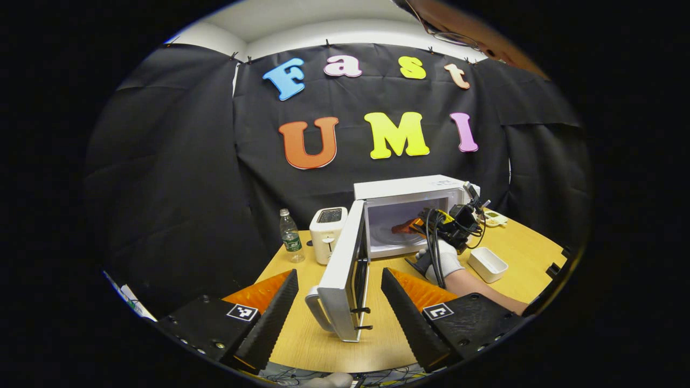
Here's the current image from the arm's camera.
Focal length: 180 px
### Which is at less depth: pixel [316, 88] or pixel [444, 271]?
Of pixel [316, 88] and pixel [444, 271], the lower depth value goes to pixel [444, 271].

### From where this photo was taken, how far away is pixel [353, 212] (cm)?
Pixel [353, 212] lies at roughly 37.0 cm from the camera.

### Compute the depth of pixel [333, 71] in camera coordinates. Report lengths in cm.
The range from the camera to pixel [333, 71] is 74.0 cm.

